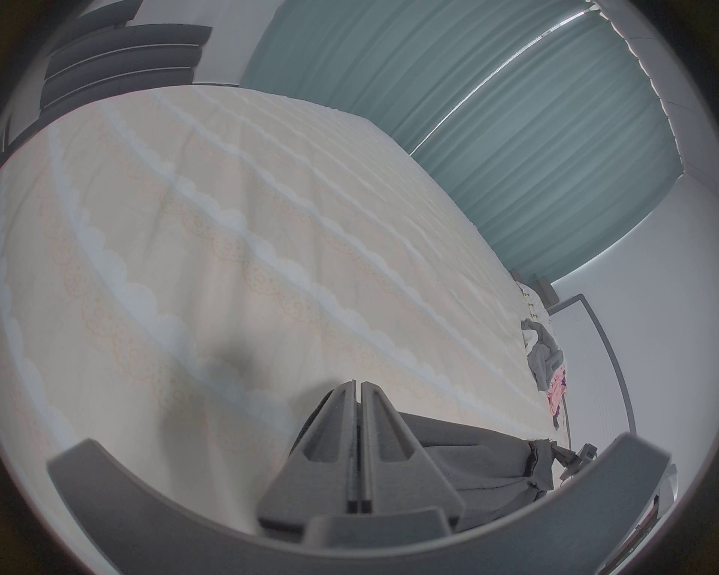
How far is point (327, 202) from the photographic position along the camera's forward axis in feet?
0.65

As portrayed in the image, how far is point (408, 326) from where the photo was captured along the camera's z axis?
7.00 inches

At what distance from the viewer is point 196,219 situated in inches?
3.91

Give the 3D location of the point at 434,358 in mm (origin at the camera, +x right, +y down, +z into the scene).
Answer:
(77, 71, 181)

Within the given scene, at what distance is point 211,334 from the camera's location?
8.0 cm

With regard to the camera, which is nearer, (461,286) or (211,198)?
(211,198)

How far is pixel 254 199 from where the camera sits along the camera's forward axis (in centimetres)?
13.8

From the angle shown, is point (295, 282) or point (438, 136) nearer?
point (295, 282)

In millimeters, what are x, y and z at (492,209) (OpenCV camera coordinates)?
(1007, -590, 1222)

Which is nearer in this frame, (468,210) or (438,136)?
(438,136)

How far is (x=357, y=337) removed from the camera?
0.14m

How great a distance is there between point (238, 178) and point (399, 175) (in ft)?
1.49

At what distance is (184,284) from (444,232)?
1.586ft

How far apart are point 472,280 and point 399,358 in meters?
0.32

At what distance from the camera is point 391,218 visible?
277mm

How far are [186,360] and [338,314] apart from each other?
0.313ft

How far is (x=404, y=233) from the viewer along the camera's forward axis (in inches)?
10.85

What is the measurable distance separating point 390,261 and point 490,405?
236 mm

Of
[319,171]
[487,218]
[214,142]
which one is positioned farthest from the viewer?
[487,218]

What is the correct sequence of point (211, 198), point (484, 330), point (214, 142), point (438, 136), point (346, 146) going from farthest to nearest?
point (438, 136)
point (346, 146)
point (484, 330)
point (214, 142)
point (211, 198)

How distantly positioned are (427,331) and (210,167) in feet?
0.84

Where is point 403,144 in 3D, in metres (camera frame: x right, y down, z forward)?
(0.315, -1.005, 1.149)

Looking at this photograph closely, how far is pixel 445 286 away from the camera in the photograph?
27.6 cm
